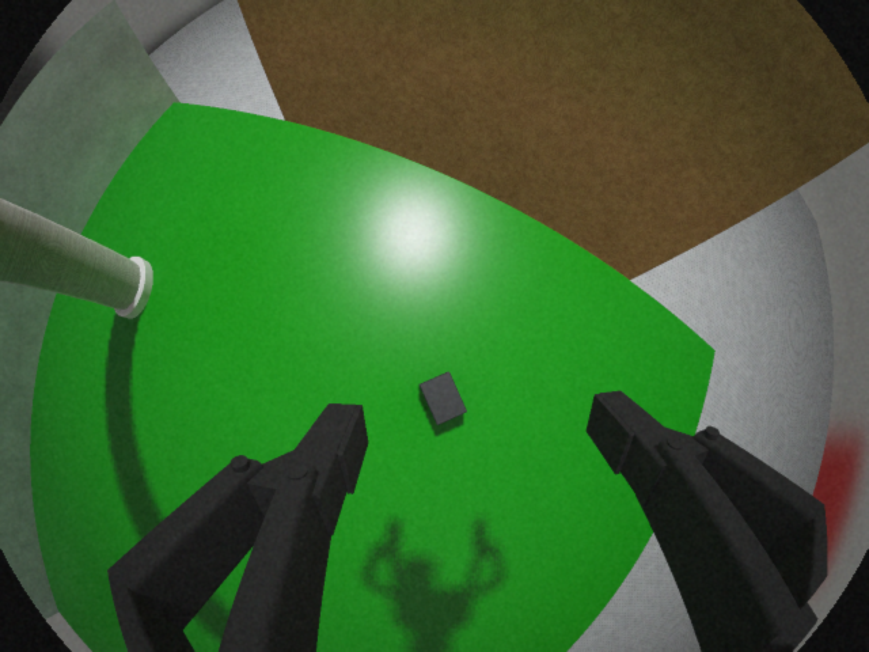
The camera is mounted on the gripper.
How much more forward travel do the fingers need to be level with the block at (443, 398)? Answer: 0.168 m
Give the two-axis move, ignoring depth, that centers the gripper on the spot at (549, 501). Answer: right: 0.115 m, down: 0.220 m
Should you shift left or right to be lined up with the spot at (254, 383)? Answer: left
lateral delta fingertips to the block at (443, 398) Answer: left: 0.007 m
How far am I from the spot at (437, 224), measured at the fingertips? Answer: 0.285 m
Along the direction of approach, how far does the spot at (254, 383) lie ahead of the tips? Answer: 0.182 m
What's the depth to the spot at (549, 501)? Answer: 0.287 m
